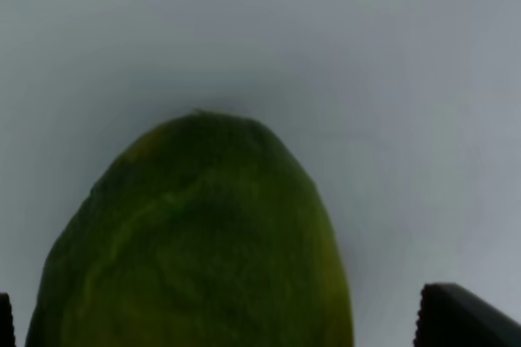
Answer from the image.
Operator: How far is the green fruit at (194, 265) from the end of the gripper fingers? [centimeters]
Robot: About 3.0 centimeters.
